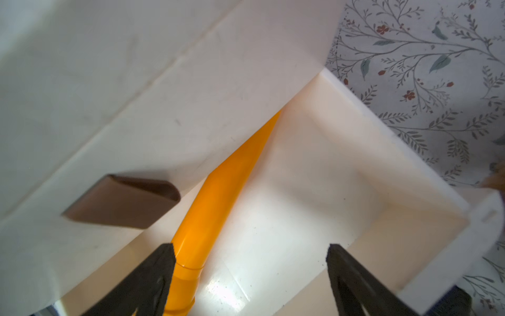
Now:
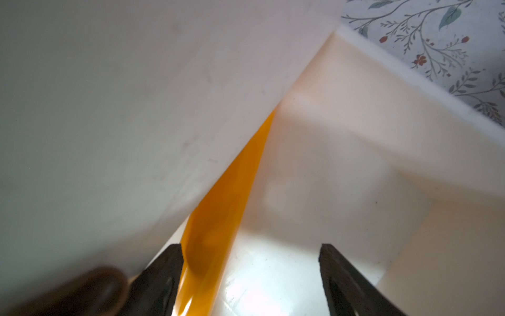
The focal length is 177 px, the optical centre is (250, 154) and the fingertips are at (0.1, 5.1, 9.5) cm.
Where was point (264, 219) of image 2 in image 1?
[258, 195]
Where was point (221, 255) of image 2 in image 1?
[222, 215]
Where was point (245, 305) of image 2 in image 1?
[234, 261]
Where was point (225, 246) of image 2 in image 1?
[226, 209]
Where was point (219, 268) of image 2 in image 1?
[219, 226]
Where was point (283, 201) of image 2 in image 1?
[276, 184]
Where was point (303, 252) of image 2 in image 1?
[283, 227]
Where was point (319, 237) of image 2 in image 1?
[297, 217]
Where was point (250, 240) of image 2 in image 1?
[244, 211]
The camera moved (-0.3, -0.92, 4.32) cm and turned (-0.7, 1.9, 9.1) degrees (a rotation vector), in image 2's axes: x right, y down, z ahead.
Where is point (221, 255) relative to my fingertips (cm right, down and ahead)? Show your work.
In image 1: (222, 215)
Lens distortion: small
Corrected for the turn = (222, 215) rotated by (0.7, -1.9, -9.1) degrees = (226, 217)
Parallax in y = 217 - 255 = -38 px
Pixels from centre = 217 - 154 = 63 px
Depth = (focal length * move down - pixels from centre * move ahead) / parallax = (177 * (-0.92) - 63 * 4.32) / (-38) = (-162.84 - 272.16) / (-38) = -435 / (-38) = 11.4 cm
Right of the camera: about -1.9 cm
Down from the camera: about 6.1 cm
Offset = (right, down, depth) - fingertips = (-1.9, 6.1, 11.4) - (0.1, 5.1, 9.5) = (-2.0, 1.0, 1.9) cm
Between the fingers? maybe
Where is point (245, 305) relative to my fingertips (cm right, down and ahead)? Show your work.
In image 1: (234, 261)
Lens distortion: small
Corrected for the turn = (234, 261) rotated by (0.7, -1.9, -9.1) degrees = (245, 260)
Parallax in y = 260 - 305 = -45 px
Pixels from centre = 260 - 154 = 106 px
Depth = (focal length * move down - pixels from centre * move ahead) / parallax = (177 * (-0.92) - 106 * 4.32) / (-45) = (-162.84 - 457.92) / (-45) = -620.76 / (-45) = 13.8 cm
Right of the camera: about -0.4 cm
Down from the camera: about 11.0 cm
Offset = (right, down, depth) - fingertips = (-0.4, 11.0, 13.8) - (0.1, 5.1, 9.5) = (-0.5, 5.9, 4.3) cm
Between the fingers? no
